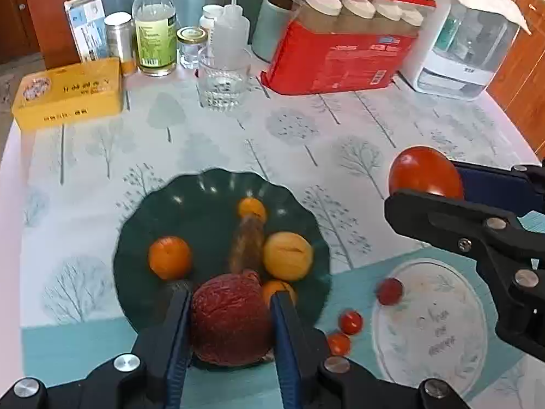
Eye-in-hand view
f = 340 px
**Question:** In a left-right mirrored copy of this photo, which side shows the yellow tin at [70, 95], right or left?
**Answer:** right

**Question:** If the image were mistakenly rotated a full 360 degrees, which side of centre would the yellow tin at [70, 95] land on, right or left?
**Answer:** left

